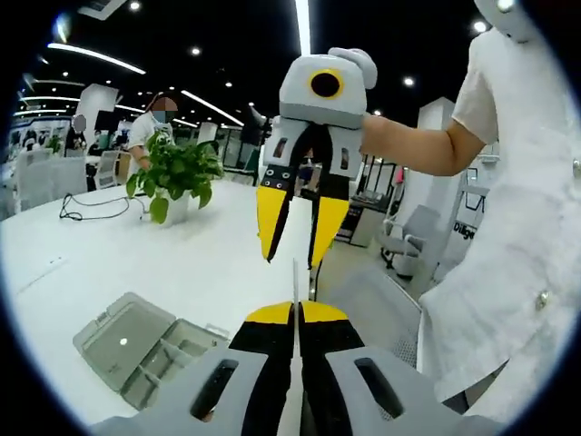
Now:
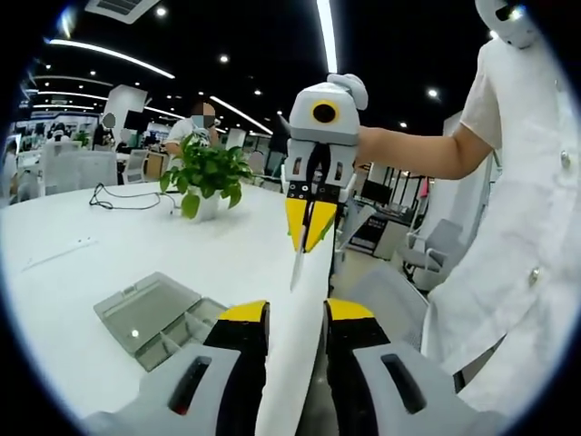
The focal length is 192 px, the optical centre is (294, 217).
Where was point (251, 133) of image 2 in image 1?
[223, 125]
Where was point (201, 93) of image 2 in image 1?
[172, 87]
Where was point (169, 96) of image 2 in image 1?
[140, 93]
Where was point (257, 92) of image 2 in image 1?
[228, 84]
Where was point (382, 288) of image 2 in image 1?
[369, 294]
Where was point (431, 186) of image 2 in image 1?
[406, 173]
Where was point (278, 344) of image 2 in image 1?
hidden
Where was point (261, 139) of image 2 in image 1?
[233, 131]
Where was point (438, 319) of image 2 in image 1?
[433, 332]
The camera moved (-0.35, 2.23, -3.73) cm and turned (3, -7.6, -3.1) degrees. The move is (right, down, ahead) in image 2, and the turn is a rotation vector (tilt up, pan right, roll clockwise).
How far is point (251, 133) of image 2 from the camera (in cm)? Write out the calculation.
In image 1: (223, 125)
Lens distortion: too large to triangulate
Estimated depth: about 533.1 cm
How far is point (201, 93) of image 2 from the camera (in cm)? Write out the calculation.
In image 1: (172, 87)
Lens distortion: too large to triangulate
Estimated depth: about 384.8 cm
